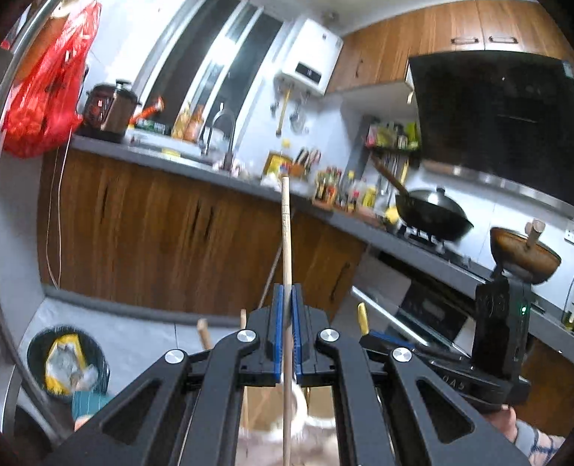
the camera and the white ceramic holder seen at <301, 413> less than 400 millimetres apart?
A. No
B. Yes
B
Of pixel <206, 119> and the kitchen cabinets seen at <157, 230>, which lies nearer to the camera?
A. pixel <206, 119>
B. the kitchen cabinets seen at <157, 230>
B
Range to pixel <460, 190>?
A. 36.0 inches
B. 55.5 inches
A
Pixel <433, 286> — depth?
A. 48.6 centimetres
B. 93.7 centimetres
A
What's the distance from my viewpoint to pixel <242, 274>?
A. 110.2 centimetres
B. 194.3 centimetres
A
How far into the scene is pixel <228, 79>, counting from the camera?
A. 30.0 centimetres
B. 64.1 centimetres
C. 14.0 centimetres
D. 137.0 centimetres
D
